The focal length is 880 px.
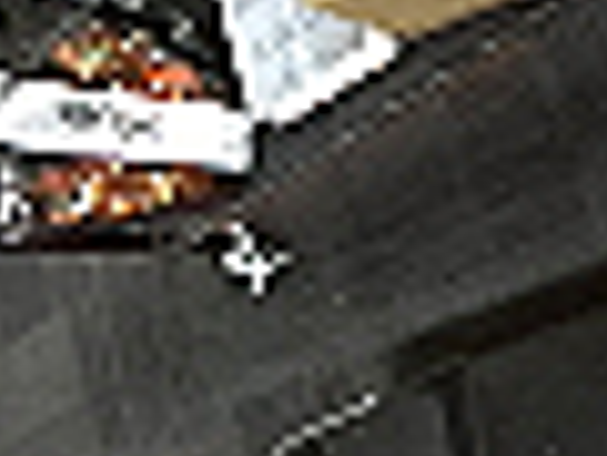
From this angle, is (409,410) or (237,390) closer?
(409,410)

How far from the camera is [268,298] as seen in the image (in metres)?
1.282

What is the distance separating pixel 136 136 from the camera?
917mm

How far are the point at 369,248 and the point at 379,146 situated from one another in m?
0.132

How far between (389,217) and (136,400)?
60.4 centimetres

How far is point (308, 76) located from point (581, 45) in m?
0.309

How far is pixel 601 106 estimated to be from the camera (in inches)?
36.38

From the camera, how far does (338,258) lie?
119.0 centimetres

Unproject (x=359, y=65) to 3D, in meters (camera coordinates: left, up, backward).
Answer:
(-0.056, 0.157, -0.856)

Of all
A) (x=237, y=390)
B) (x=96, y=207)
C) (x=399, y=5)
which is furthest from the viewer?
(x=237, y=390)

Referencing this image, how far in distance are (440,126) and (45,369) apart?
954 mm

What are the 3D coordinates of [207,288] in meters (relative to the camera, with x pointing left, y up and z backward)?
(0.141, -0.093, -1.375)

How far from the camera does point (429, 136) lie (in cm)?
108.5

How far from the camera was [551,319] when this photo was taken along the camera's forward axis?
0.968m

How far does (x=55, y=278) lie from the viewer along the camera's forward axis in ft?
5.426

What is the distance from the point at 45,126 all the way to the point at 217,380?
591mm

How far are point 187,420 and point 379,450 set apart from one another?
2.199 feet

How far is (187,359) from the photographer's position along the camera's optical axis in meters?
1.406

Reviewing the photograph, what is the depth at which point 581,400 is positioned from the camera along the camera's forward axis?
0.685 m

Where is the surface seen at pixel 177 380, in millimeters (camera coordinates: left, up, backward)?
(193, -238, -1422)

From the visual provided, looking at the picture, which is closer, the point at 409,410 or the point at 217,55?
the point at 409,410

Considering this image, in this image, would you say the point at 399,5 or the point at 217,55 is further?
the point at 217,55

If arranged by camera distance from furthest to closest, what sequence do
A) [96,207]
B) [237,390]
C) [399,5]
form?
[237,390]
[96,207]
[399,5]
